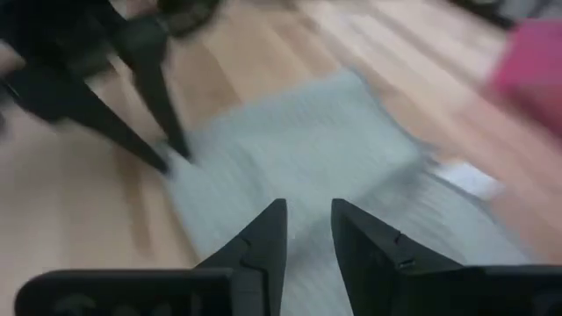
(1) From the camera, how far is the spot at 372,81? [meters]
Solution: 0.313
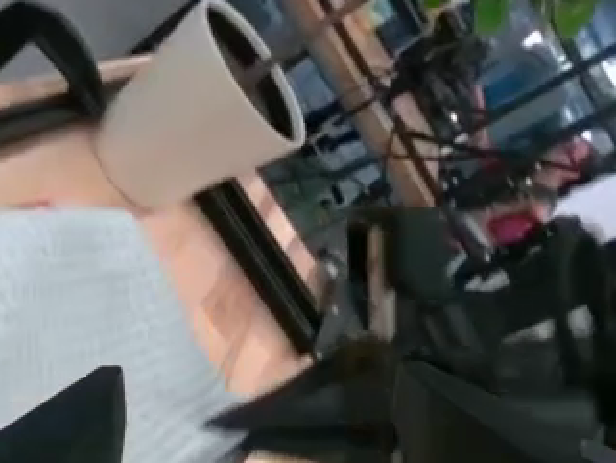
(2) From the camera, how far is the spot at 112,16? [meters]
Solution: 2.515
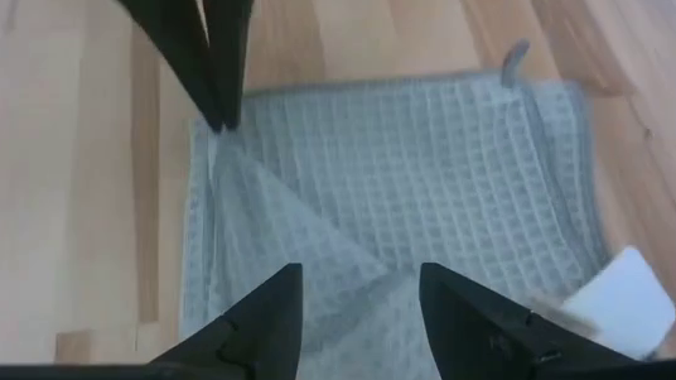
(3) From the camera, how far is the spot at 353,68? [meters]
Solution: 0.229
